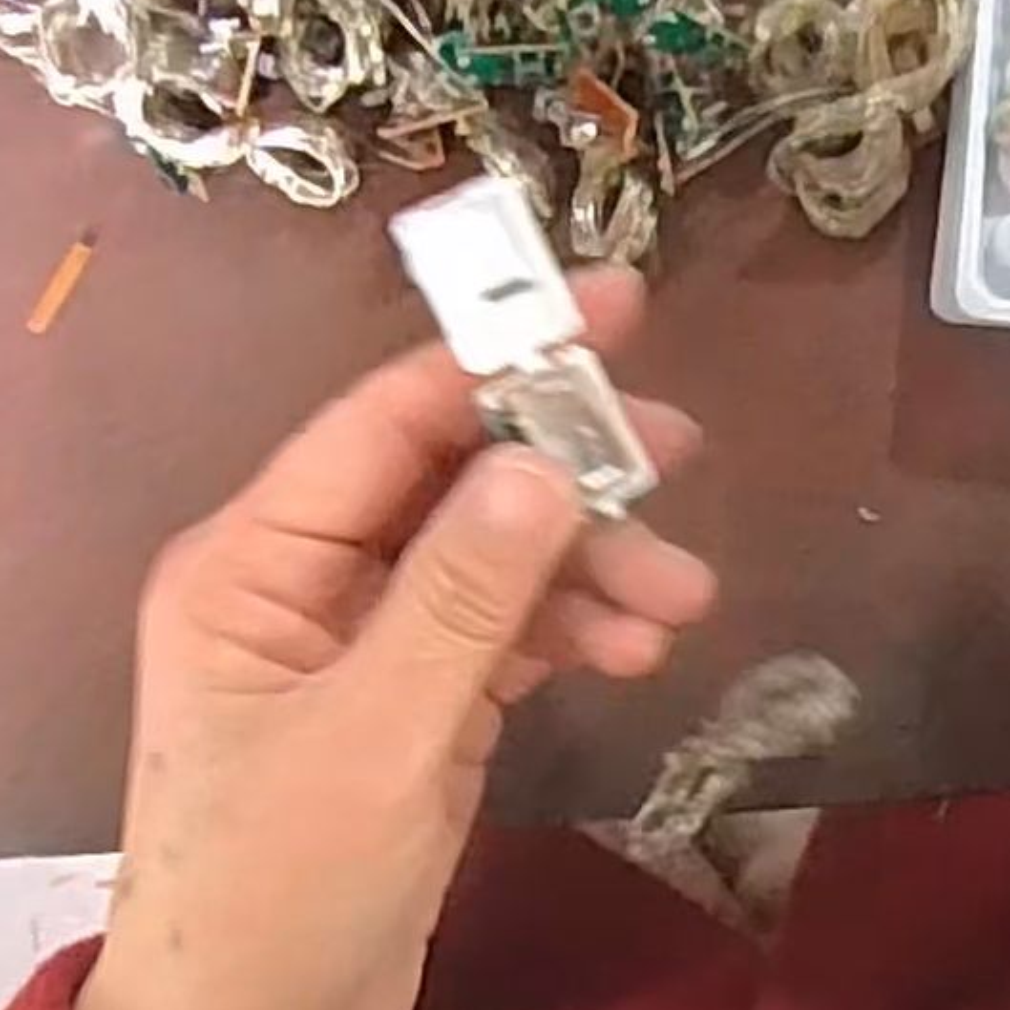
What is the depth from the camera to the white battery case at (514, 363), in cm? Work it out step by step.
Edges: (450, 189), (603, 517)
Actual size parallel to the image plane: about 5.8 cm
Size in pixels = sqrt((603 - 450)^2 + (517 - 189)^2) = 362 px
Focal length: about 1450 px
Distance = focal length * actual size / size in pixels = 1450 * 5.8 / 362 = 23.2 cm
